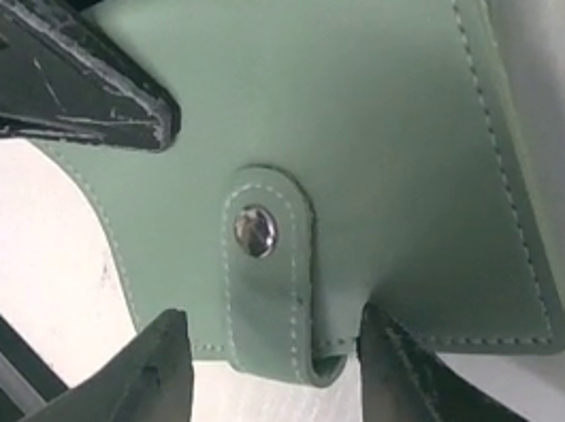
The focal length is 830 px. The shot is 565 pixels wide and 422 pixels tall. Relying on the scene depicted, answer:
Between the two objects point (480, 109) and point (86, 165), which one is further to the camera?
point (86, 165)

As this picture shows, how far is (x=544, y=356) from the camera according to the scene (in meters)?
0.138

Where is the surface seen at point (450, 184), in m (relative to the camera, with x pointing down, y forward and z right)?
(-0.004, 0.128, 0.026)

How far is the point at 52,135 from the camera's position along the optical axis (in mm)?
159

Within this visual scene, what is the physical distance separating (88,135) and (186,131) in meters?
0.019

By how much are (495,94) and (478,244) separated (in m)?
0.024

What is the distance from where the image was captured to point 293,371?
158 millimetres

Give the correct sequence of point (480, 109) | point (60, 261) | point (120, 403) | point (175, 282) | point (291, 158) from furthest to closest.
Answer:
point (60, 261), point (175, 282), point (291, 158), point (480, 109), point (120, 403)

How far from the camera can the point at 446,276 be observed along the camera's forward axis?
0.134 m

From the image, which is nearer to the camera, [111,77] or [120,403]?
[120,403]

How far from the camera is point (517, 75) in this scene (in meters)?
0.133

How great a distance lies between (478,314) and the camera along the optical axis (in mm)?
133

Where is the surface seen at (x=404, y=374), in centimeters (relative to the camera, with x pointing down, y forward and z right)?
(2.1, 10.8, 1.6)

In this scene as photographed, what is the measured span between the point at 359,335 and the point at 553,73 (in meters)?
0.055

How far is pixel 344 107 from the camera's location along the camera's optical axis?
0.442ft

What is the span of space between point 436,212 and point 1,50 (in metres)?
0.079

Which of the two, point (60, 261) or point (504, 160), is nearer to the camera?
point (504, 160)

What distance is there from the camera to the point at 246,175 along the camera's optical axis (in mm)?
151

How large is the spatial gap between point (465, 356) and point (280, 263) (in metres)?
0.037

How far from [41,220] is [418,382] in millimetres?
148

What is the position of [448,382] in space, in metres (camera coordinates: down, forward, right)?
(0.022, 0.104, 0.021)

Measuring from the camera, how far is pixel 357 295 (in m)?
0.146

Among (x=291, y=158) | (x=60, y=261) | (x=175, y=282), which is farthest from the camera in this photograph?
(x=60, y=261)
